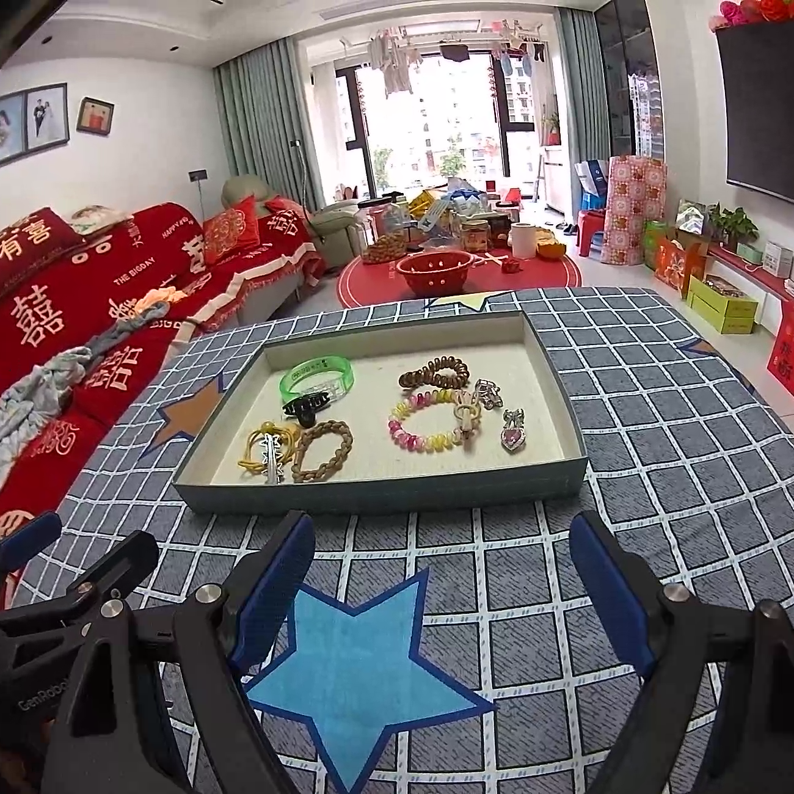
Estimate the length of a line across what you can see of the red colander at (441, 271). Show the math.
Real span: about 14.2 cm
Opposite edges: (404, 277), (468, 268)
Span in pixels = sqrt((468 - 404)^2 + (277 - 268)^2) = 65 px
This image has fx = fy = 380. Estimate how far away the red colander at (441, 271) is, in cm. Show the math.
Distance from the camera = focal length * real span / span in pixels = 380 * 14.2 / 65 = 83.0 cm
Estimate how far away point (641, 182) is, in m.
1.851
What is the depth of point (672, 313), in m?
0.404
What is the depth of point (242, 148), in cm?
241.2
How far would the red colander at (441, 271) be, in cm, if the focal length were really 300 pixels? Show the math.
Distance from the camera = focal length * real span / span in pixels = 300 * 14.2 / 65 = 65.5 cm
